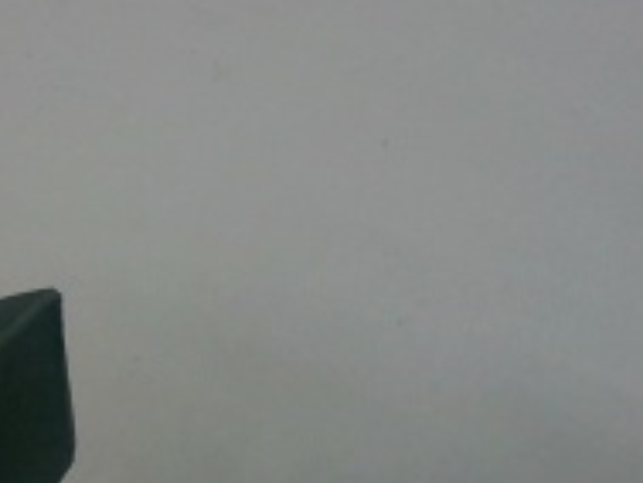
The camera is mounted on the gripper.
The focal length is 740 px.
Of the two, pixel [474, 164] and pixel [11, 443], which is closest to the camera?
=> pixel [11, 443]
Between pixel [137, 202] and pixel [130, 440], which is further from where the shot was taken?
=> pixel [137, 202]
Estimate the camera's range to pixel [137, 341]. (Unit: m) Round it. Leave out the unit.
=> 0.17
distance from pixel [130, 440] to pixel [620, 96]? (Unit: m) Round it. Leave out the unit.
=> 0.18
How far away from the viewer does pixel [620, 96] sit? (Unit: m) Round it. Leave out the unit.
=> 0.23
